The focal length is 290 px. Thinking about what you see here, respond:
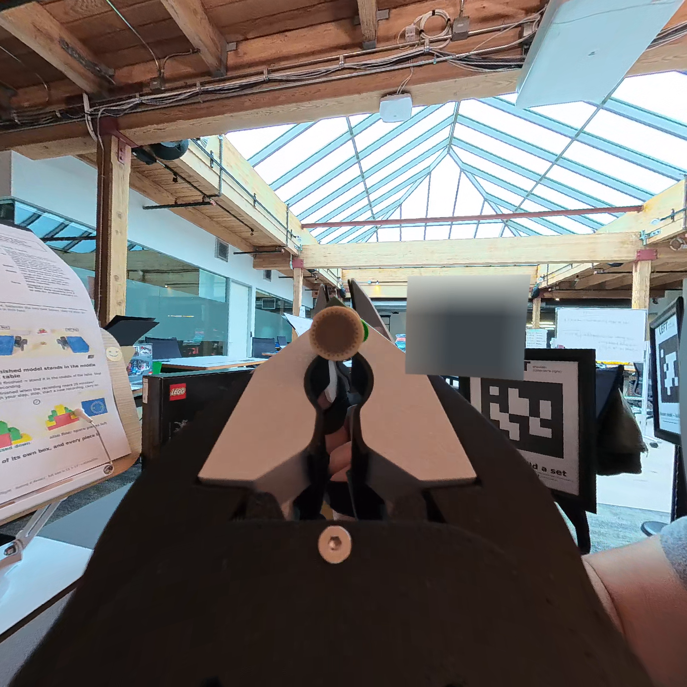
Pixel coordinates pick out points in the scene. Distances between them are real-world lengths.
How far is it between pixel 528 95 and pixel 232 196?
4052mm

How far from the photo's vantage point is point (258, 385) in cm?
9.0

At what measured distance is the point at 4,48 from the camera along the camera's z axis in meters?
2.49

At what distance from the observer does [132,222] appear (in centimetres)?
432.2

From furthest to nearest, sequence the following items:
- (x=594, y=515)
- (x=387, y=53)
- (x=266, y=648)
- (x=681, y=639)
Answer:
(x=387, y=53), (x=594, y=515), (x=681, y=639), (x=266, y=648)

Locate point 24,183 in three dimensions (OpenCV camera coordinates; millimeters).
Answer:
(-3398, -1704, 3067)

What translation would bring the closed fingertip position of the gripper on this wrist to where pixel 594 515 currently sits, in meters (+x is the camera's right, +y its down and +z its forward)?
(1.559, 1.080, 1.634)

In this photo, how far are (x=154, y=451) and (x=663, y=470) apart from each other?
12.502 feet

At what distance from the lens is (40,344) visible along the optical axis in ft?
1.25

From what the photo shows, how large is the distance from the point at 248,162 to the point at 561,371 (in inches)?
226.15

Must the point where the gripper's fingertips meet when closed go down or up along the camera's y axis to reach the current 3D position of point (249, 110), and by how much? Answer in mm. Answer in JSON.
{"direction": "up", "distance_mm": 1909}

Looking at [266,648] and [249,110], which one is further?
[249,110]

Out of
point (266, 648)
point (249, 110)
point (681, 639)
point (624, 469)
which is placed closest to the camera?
point (266, 648)

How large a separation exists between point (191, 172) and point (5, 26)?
177.5cm

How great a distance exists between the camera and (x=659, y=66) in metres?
1.90

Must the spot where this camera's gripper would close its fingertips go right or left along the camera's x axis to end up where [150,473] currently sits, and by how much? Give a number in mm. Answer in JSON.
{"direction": "left", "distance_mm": 43}

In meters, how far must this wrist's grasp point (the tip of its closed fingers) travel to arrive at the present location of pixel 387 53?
2.91

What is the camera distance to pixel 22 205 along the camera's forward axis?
319.9cm

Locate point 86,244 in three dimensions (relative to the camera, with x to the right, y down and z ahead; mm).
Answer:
(-3389, -1307, 3794)

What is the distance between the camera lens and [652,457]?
280.0cm

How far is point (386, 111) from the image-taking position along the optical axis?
2.25 meters

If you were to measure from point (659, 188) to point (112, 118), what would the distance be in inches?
306.56

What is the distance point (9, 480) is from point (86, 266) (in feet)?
15.61

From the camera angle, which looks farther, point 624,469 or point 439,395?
point 624,469

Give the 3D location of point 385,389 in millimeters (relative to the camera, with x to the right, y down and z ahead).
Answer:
(13, 14, 88)

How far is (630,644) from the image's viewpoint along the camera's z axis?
0.25 metres

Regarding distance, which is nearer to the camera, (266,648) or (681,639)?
(266,648)
